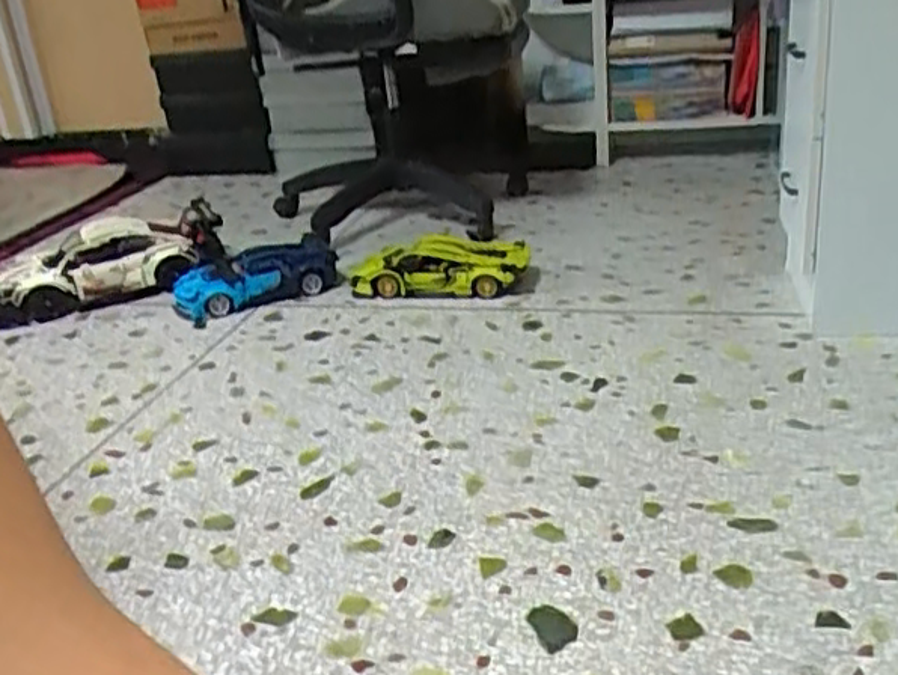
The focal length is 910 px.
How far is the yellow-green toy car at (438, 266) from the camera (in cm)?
176.1
